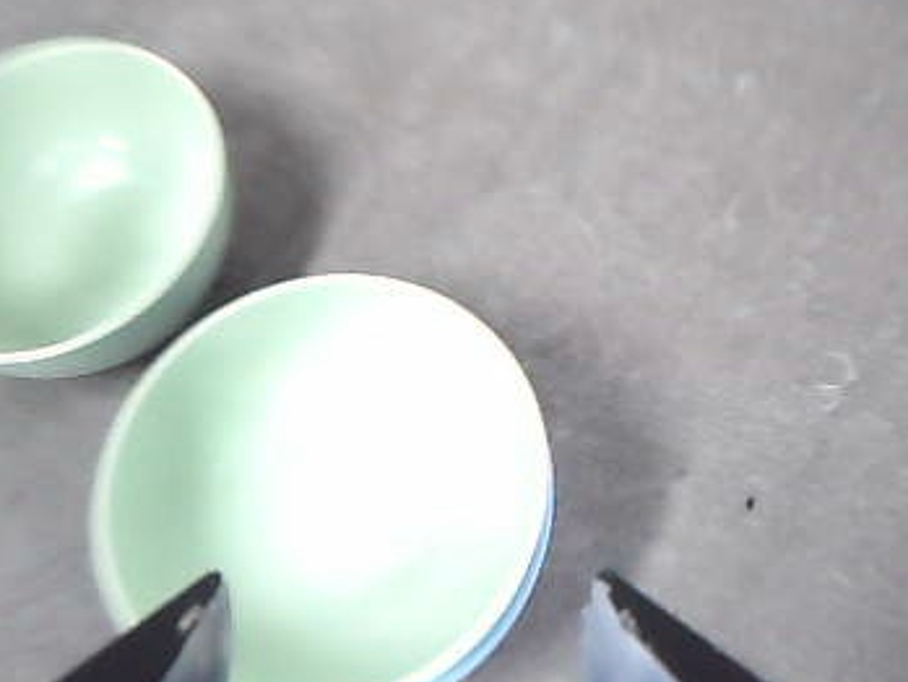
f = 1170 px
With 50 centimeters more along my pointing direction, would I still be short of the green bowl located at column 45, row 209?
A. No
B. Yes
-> A
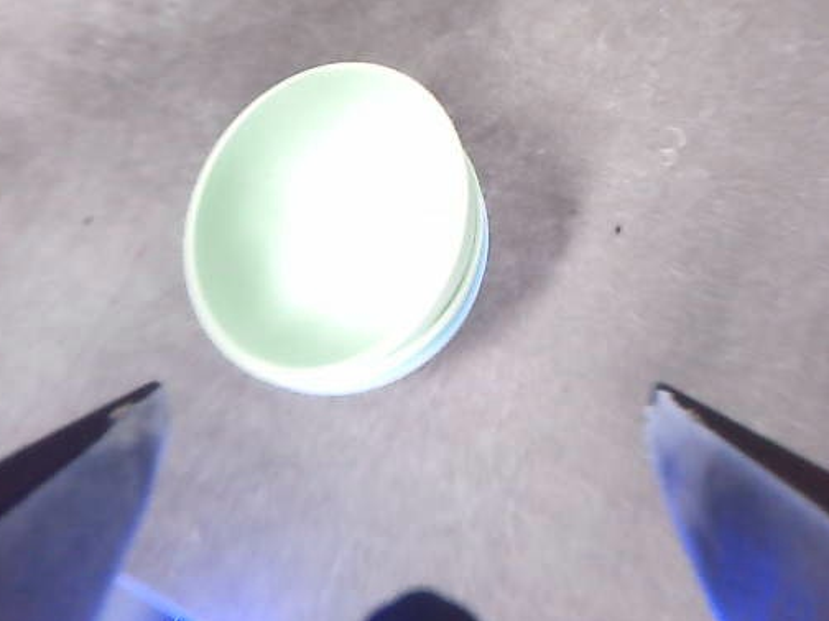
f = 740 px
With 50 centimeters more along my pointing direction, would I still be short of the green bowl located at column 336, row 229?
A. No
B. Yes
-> A
